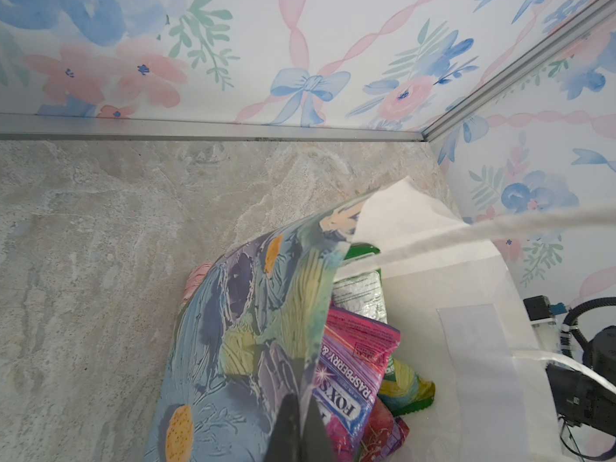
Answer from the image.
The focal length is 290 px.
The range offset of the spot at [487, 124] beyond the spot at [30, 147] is 47.4 centimetres.
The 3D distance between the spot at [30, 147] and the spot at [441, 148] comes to 87.6 centimetres.
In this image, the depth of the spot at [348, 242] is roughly 10.4 centimetres.
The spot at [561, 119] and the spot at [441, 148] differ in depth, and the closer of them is the spot at [561, 119].
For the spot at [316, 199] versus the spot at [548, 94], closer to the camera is the spot at [316, 199].
